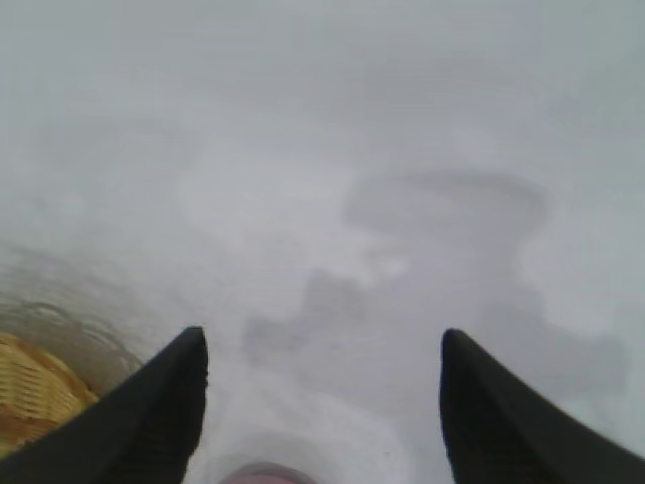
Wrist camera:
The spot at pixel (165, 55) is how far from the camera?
11.6in or so.
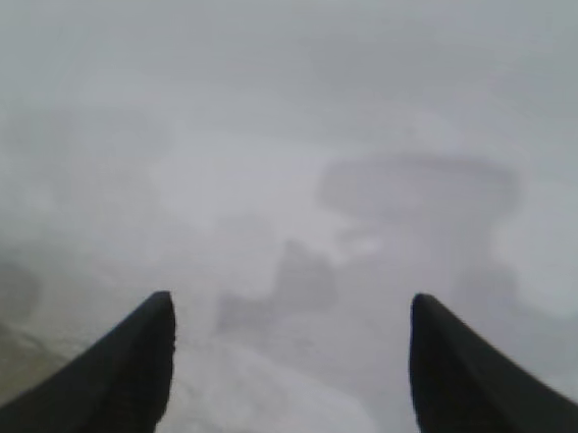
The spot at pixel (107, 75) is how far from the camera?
12.0in or so.
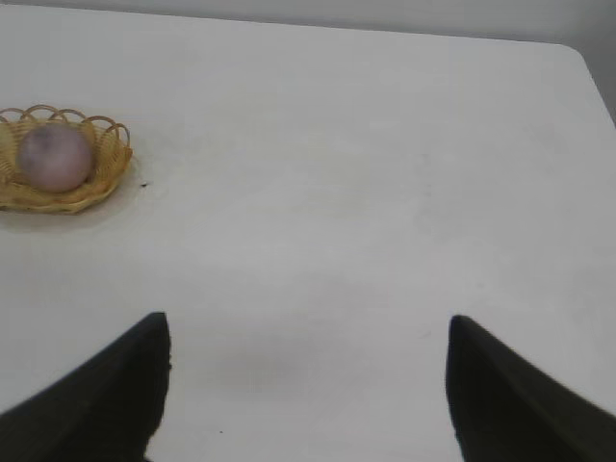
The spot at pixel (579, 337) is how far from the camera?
14.3in or so.
